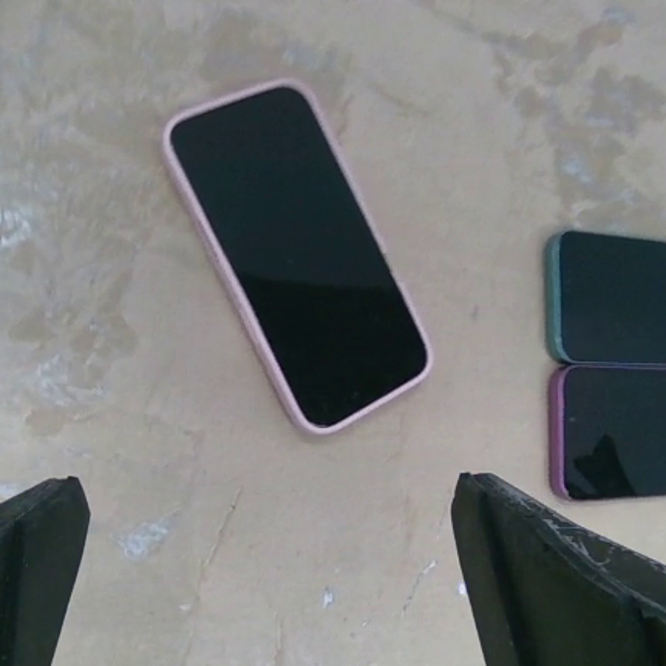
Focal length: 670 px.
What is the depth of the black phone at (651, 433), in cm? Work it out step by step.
Actual size ≈ 6.9 cm
Edge pixels: (651, 368), (651, 495)
Size in pixels = 495 − 368 = 127 px
Depth = focal length × actual size / size in pixels = 670 × 6.9 / 127 = 36.4 cm
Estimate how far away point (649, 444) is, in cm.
35.9
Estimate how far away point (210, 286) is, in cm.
28.9
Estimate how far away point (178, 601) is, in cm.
27.6
